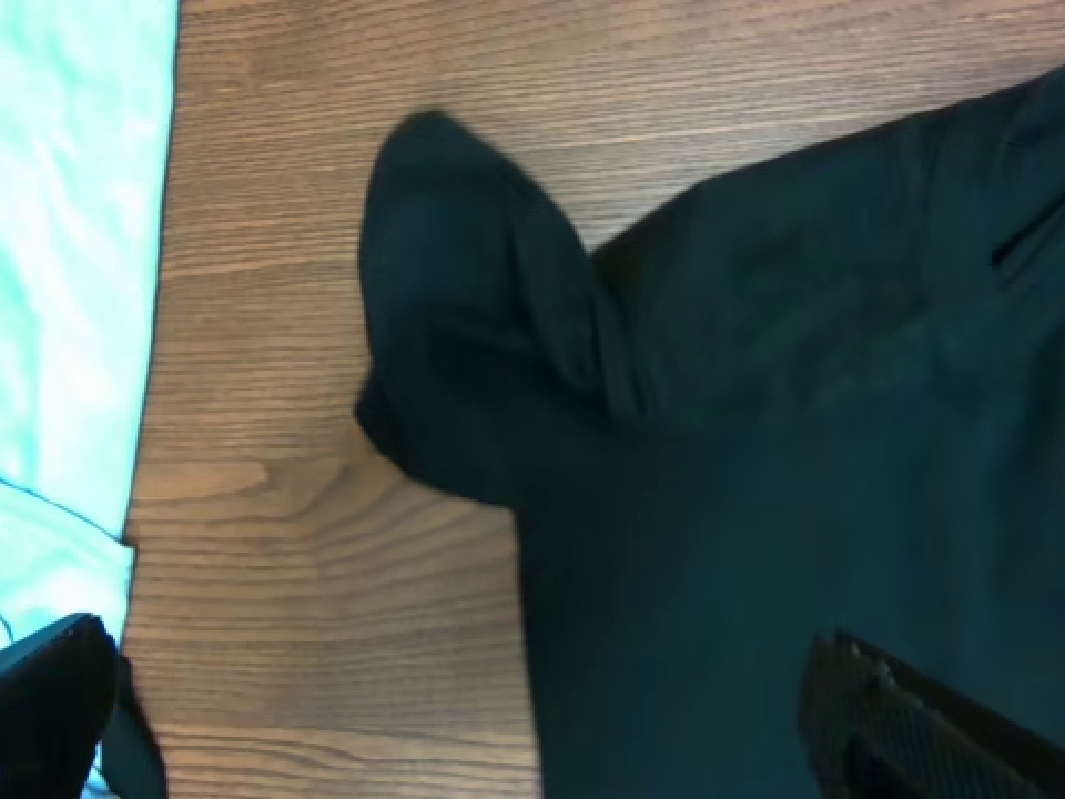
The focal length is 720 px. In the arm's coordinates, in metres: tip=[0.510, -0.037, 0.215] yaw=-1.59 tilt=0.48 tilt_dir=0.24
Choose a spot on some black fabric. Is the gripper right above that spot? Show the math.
Black fabric: pixel (802, 409)
Spot straight below the gripper: (524, 483)
Error right in the image ~ 0.113 m
Error up in the image ~ 0.034 m
Image right, in the arm's axes = (cos(yaw), sin(yaw)) = (cos(-1.59), sin(-1.59)) = (-0.019, -1.000)
Image up, in the arm's axes = (-sin(yaw), cos(yaw)) = (1.000, -0.019)
Move = error right * image right + error up * image up = 0.113 * (-0.019, -1.000) + 0.034 * (1.000, -0.019) = (0.032, -0.114) m
Target = tip + move = (0.510, -0.037) + (0.032, -0.114) = (0.542, -0.151) m
Distance to move = sqrt(0.032**2 + (-0.114)**2) = 0.118 m
Lined up (within 0.02 m)? 0.118 >= 0.02, so no
